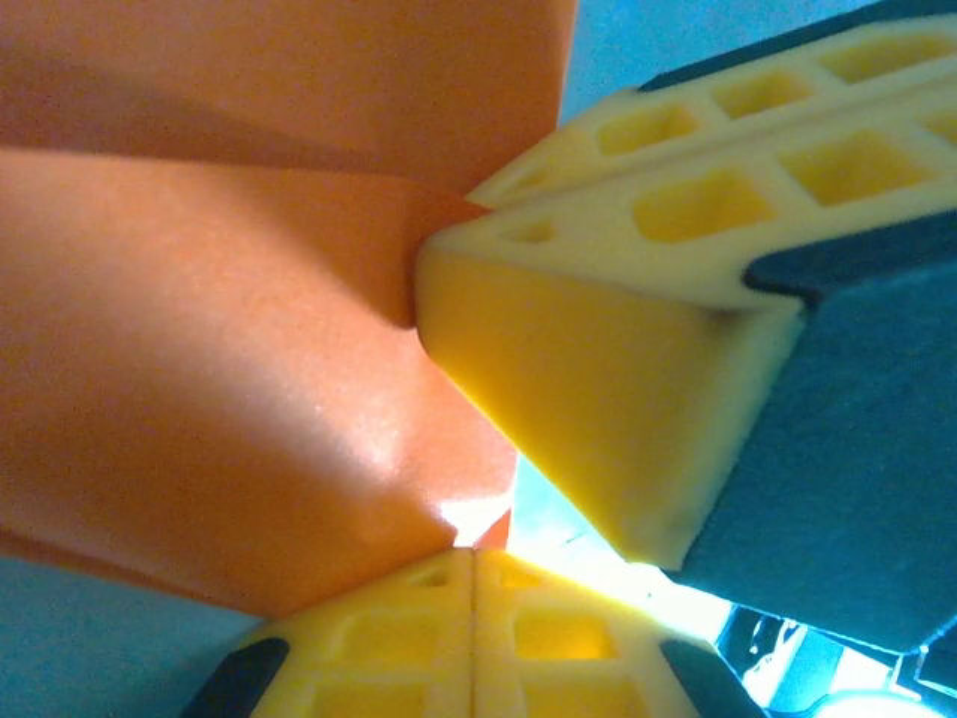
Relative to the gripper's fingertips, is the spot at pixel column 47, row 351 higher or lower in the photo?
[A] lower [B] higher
B

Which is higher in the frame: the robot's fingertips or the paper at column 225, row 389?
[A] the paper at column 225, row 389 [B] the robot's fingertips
A

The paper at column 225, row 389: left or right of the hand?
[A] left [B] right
A

